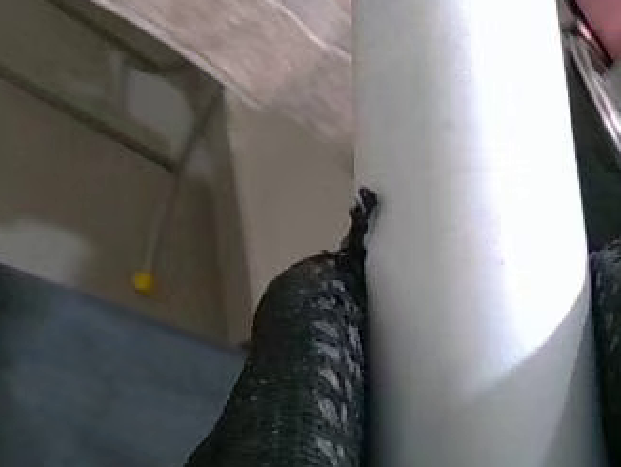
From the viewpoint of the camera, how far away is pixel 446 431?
0.240 feet

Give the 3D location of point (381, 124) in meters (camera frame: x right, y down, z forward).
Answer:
(0.009, -0.013, 0.093)

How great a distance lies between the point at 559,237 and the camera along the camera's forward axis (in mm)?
81

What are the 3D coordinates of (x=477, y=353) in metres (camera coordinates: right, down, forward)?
(0.017, 0.012, 0.075)

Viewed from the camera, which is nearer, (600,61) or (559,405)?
(559,405)

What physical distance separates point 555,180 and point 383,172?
20mm

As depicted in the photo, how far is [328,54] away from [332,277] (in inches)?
24.56

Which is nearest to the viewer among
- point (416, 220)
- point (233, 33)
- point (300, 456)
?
point (300, 456)

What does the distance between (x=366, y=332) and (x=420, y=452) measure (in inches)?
0.61

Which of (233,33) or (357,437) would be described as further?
(233,33)

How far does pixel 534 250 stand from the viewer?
0.260 feet

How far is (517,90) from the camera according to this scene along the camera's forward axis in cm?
8.9

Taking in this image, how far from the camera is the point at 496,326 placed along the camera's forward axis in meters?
0.076

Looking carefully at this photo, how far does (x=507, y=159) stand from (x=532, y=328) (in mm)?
20

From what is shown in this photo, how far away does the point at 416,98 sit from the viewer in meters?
0.090

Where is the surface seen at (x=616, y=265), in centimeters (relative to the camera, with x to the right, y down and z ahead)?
(3.3, 0.3, 8.0)

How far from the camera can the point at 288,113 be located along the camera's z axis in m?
0.741

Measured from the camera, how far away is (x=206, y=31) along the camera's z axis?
0.665 m

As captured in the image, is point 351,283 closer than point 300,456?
No

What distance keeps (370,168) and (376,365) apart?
0.080ft

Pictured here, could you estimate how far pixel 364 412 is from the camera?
0.265 feet

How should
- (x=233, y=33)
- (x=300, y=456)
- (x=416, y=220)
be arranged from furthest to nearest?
(x=233, y=33), (x=416, y=220), (x=300, y=456)
